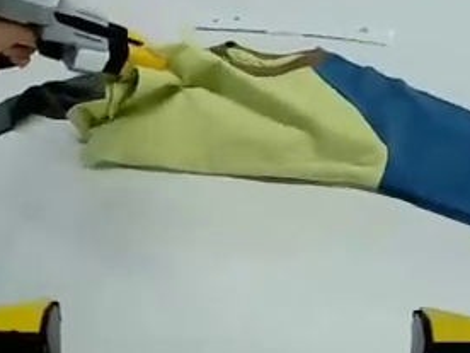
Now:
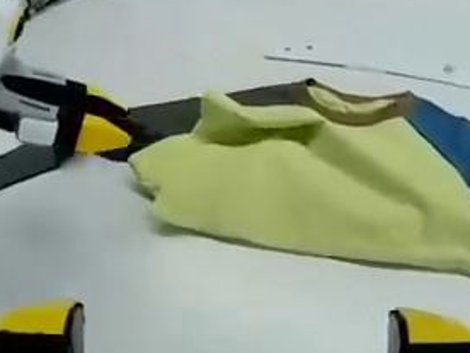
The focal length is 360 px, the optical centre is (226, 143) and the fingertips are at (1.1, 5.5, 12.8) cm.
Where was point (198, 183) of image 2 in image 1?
[126, 128]
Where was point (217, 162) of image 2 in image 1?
[143, 111]
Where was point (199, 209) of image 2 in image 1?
[127, 148]
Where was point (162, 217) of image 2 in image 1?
[96, 157]
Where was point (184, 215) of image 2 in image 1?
[114, 153]
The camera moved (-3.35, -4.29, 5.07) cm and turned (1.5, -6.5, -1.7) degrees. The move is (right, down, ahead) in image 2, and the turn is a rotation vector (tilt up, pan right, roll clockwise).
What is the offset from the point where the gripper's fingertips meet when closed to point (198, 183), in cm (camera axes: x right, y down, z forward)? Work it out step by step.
In image 1: (126, 128)
Lens distortion: small
With the camera's turn undone = (126, 128) rotated by (-1.5, 6.5, 1.7) degrees = (169, 135)
Disparity in y = 135 - 183 = -48 px
Pixels from centre = 135 - 143 = -8 px
Depth = (focal length * move down - pixels from centre * move ahead) / disparity = (360 * (-4.29) - (-8) * 5.07) / (-48) = (-1544.4 - (-40.56)) / (-48) = -1503.84 / (-48) = 31.3 cm
Right of the camera = (x - centre x) * depth / focal length = (198 - 226) * 31.3 / 360 = -2.4 cm
Down from the camera = (y - centre y) * depth / focal length = (183 - 143) * 31.3 / 360 = 3.5 cm
Offset = (right, down, depth) - fingertips = (-2.4, 3.5, 31.3) - (1.1, 5.5, 12.8) = (-3.5, -2.0, 18.5) cm
Between the fingers? no
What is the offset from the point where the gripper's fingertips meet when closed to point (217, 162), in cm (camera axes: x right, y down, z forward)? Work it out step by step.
In image 1: (143, 111)
Lens distortion: small
With the camera's turn undone = (143, 111) rotated by (-1.5, 6.5, 1.7) degrees = (186, 119)
Disparity in y = 119 - 162 = -43 px
Pixels from centre = 119 - 143 = -24 px
Depth = (focal length * move down - pixels from centre * move ahead) / disparity = (360 * (-4.29) - (-24) * 5.07) / (-43) = (-1544.4 - (-121.68)) / (-43) = -1422.72 / (-43) = 33.1 cm
Right of the camera = (x - centre x) * depth / focal length = (217 - 226) * 33.1 / 360 = -0.8 cm
Down from the camera = (y - centre y) * depth / focal length = (162 - 143) * 33.1 / 360 = 1.7 cm
Offset = (right, down, depth) - fingertips = (-0.8, 1.7, 33.1) - (1.1, 5.5, 12.8) = (-1.9, -3.8, 20.3) cm
Between the fingers? no
